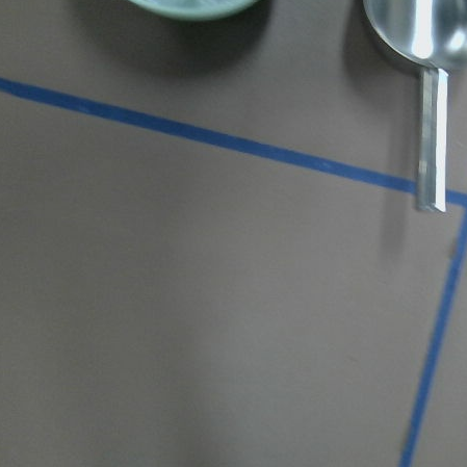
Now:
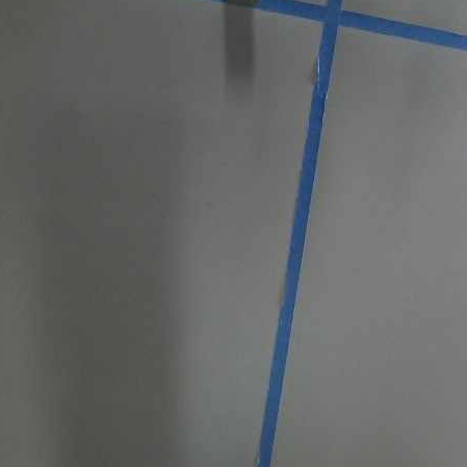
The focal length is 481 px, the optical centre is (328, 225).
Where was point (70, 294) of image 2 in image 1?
[224, 438]
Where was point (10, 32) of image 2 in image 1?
[203, 206]
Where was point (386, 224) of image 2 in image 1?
out of view
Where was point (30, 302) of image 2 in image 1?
[188, 444]
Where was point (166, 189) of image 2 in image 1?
[319, 346]
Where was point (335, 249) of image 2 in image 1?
[457, 402]
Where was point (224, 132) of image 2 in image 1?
[373, 298]
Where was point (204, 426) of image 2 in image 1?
out of view
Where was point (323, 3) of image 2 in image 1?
[466, 192]
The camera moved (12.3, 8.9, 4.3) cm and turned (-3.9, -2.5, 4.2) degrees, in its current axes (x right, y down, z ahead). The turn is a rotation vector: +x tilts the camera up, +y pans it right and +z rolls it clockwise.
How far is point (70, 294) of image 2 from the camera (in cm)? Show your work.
Match in image 1: (224, 438)
Lens distortion: small
Without the rotation = (224, 438) rotated by (3.9, 2.5, -4.2) degrees = (262, 404)
Disparity in x = 262 − 70 = 192 px
Pixels from centre = 262 − 328 = -66 px
Depth = (focal length × move right − pixels from centre × move ahead) / disparity = (481 × 12.3 − (-66) × 4.3) / 192 = (5916.3 − (-283.8)) / 192 = 6200.1 / 192 = 32.3 cm
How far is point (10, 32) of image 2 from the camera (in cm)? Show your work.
Match in image 1: (203, 206)
Lens distortion: small
Without the rotation = (203, 206) rotated by (3.9, 2.5, -4.2) degrees = (222, 182)
Disparity in x = 222 − 10 = 212 px
Pixels from centre = 222 − 328 = -106 px
Depth = (focal length × move right − pixels from centre × move ahead) / disparity = (481 × 12.3 − (-106) × 4.3) / 212 = (5916.3 − (-455.8)) / 212 = 6372.1 / 212 = 30.1 cm
